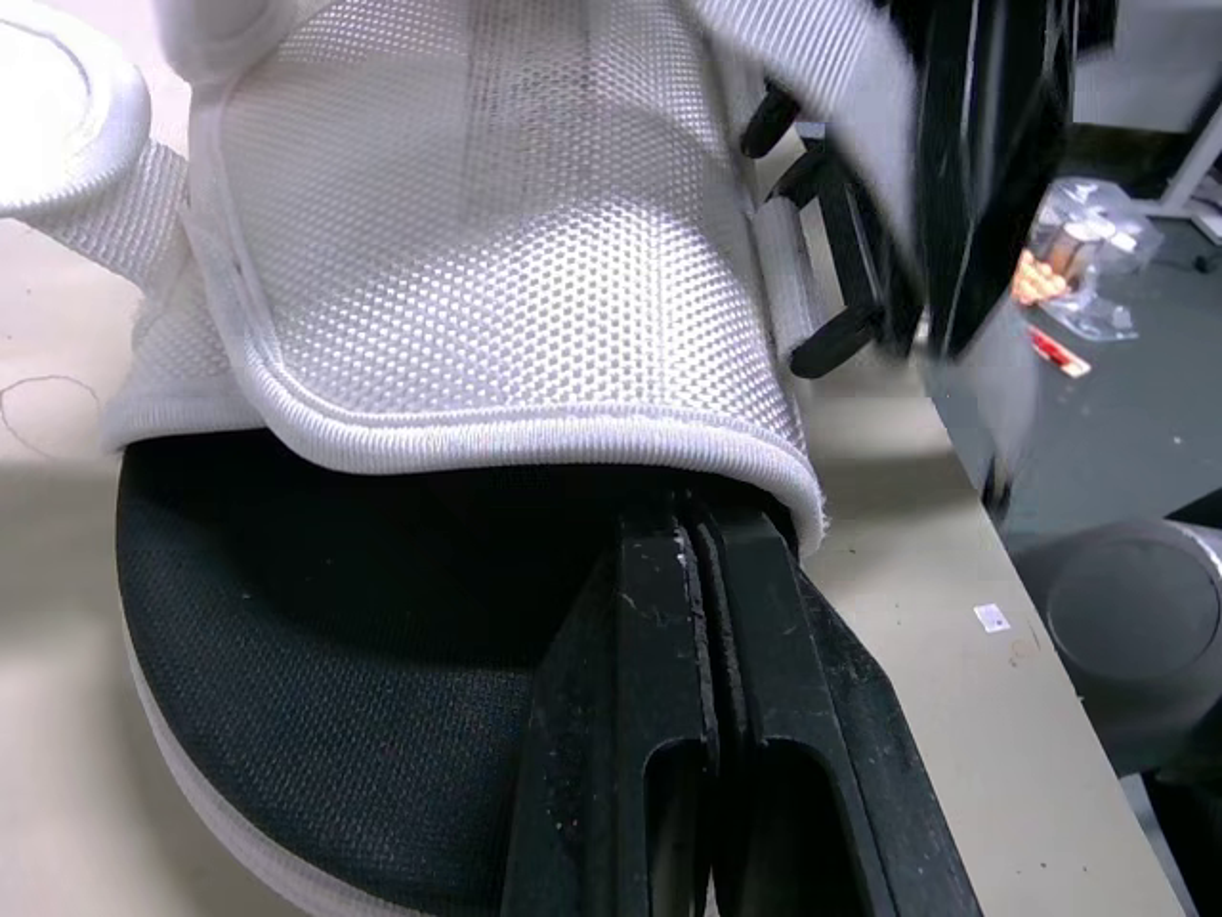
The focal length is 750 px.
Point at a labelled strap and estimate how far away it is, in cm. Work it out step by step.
Position in the image: (121, 228)
Edges: (85, 255), (150, 142)
Apparent size = √((150 - 85)² + (255 - 142)²) = 130 px
True size ≈ 1.9 cm
Distance from the camera = focal length × true size / apparent size = 750 × 1.9 / 130 = 11.0 cm
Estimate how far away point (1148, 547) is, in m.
0.278
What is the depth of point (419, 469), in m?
0.079
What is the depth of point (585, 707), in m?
0.062
